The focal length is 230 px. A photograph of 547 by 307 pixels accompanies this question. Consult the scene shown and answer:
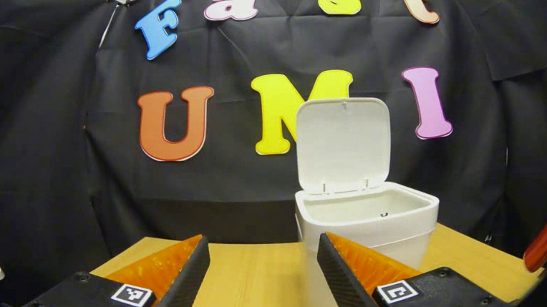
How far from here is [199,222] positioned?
2.276ft

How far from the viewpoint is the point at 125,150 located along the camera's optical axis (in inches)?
27.77

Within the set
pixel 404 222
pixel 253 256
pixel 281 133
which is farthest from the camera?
pixel 281 133

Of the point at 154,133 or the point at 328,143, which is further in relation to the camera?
the point at 154,133

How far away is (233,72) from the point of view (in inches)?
28.40

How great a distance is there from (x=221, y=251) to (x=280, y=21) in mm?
923

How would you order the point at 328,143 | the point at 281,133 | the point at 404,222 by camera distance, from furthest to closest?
the point at 281,133 → the point at 328,143 → the point at 404,222

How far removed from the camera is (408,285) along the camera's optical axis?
0.222 feet

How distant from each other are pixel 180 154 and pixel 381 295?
73.2 centimetres

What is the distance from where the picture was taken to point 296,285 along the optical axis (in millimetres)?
438

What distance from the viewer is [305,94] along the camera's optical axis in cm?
71.2

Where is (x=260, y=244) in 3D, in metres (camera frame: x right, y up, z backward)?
(-0.040, -0.333, -0.685)

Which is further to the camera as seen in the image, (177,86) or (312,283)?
(177,86)

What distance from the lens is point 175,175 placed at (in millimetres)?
704

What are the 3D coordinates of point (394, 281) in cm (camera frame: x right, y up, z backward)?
(5.8, -7.0, -8.2)

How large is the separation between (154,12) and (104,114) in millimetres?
555

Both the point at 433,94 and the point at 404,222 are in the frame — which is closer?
the point at 404,222

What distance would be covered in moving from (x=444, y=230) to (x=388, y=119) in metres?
0.542

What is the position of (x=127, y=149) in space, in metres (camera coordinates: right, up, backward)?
(-0.524, 0.010, -0.707)

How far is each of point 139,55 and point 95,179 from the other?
1.930ft

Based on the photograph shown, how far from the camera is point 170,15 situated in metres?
0.732

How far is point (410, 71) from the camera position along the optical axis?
680mm

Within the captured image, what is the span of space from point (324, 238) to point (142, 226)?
824 millimetres
